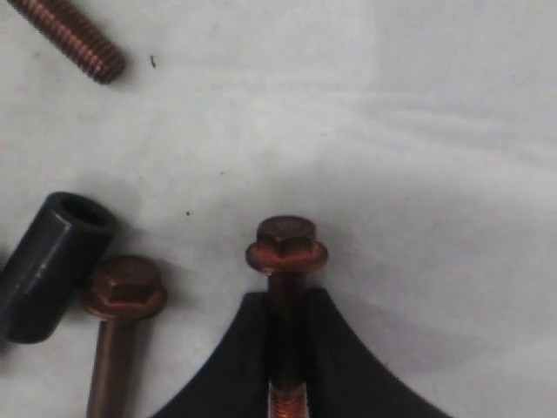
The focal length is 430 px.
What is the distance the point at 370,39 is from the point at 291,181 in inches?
1.63

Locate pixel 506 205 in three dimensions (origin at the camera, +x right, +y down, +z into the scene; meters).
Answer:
(0.064, 0.004, 0.121)

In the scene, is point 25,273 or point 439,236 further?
point 439,236

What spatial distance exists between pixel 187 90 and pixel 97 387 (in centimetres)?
8.0

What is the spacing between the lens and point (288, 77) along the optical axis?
0.109 m

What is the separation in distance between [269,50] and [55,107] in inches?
2.17

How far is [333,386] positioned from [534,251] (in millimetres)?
83

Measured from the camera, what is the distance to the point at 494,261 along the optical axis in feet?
0.407

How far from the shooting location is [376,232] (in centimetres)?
12.0

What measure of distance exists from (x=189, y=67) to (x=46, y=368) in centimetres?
9.2

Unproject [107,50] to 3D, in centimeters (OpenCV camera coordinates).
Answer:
(-3.9, -3.2, 9.7)

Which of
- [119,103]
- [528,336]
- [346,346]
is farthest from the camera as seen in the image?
[528,336]

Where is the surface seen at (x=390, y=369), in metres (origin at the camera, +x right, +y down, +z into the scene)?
(0.033, 0.053, 0.128)

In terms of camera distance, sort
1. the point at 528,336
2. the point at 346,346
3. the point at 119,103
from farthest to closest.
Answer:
the point at 528,336 → the point at 119,103 → the point at 346,346

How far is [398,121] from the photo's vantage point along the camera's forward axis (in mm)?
114

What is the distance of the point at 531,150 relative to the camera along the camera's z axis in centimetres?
11.8

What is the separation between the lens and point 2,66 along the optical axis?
104mm

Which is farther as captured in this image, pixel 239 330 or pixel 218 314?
pixel 218 314

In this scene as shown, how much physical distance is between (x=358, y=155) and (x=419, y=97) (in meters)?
0.022

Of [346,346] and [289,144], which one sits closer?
[346,346]

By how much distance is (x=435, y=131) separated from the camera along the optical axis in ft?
0.378

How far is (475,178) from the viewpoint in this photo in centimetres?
11.9

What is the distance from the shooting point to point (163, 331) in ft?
0.396
